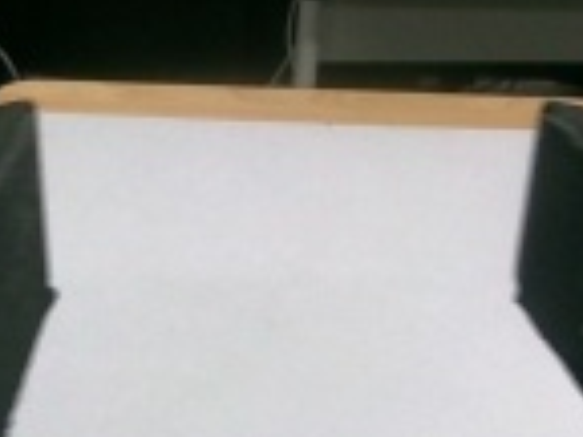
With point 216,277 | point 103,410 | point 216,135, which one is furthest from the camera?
point 216,135

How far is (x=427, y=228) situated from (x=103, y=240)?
0.141 metres

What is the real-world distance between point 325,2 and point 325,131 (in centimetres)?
143.9

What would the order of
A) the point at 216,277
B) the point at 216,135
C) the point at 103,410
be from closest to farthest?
the point at 103,410 < the point at 216,277 < the point at 216,135

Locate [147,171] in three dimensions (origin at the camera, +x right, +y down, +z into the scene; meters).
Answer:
(-0.070, -0.023, 0.424)

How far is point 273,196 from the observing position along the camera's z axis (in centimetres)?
41.0

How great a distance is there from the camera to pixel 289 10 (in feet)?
6.760

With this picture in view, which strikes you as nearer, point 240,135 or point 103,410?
point 103,410

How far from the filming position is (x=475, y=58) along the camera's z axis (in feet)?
6.425

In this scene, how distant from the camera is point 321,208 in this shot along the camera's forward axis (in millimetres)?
402

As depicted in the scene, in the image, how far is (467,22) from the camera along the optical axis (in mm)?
1917

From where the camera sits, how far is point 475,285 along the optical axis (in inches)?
13.94

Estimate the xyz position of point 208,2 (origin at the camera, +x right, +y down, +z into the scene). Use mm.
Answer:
(-197, -510, 2052)

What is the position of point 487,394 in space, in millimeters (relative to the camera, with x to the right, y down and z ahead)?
(64, 58, 296)

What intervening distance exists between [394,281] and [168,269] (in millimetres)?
90

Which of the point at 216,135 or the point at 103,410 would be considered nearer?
the point at 103,410

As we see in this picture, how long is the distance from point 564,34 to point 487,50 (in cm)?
16.5

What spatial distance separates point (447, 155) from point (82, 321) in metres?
0.226

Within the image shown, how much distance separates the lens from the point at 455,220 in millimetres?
400

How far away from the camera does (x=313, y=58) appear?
1.813 meters

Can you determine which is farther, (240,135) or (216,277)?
(240,135)

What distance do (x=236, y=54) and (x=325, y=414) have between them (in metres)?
1.894

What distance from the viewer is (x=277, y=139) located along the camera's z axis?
46.7 centimetres
